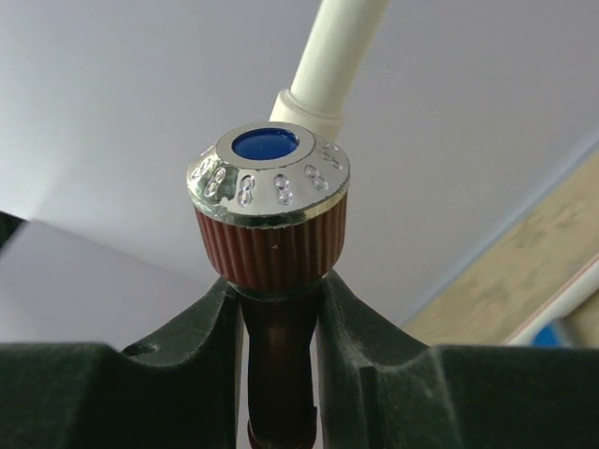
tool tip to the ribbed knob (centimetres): 6.7
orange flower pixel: Not in this picture
